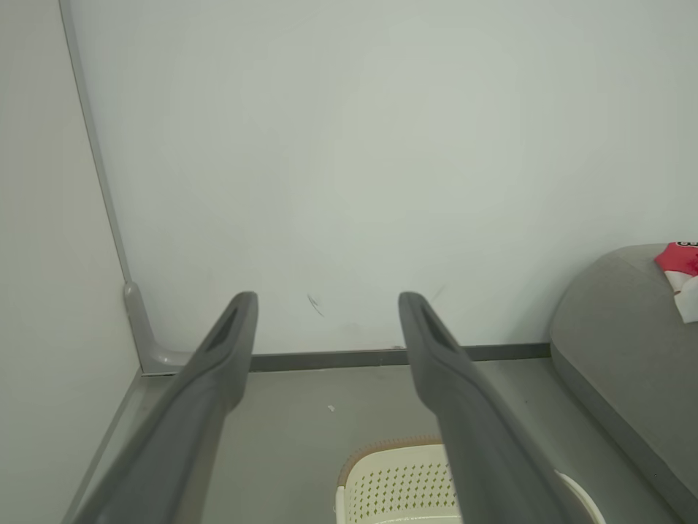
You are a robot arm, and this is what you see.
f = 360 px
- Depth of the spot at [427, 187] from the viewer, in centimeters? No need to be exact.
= 63
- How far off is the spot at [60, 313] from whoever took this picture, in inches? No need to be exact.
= 17
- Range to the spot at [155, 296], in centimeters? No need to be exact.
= 65
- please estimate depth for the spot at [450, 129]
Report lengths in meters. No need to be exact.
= 0.59
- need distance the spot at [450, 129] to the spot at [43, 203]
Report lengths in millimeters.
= 576
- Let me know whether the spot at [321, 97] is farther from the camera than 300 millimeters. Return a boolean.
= true
